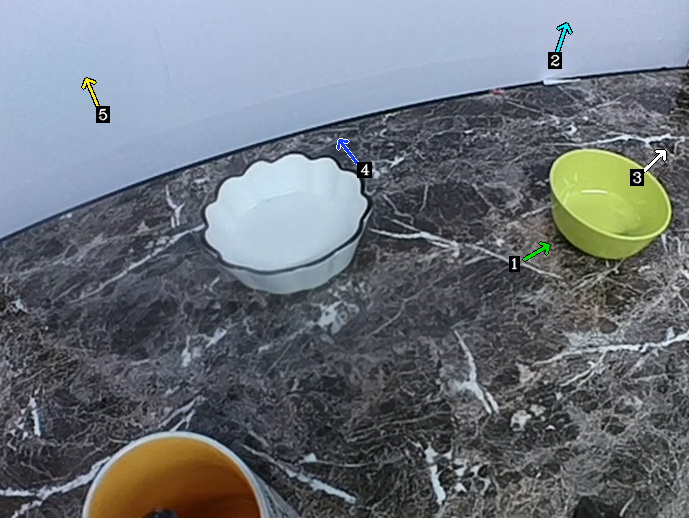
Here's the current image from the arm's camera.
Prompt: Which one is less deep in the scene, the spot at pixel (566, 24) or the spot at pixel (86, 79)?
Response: The spot at pixel (86, 79).

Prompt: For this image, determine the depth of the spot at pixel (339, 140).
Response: 51.0 cm.

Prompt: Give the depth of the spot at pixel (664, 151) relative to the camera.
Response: 46.8 cm.

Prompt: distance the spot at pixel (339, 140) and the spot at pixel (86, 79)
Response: 28.2 cm.

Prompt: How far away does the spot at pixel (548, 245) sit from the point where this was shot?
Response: 39.1 cm.

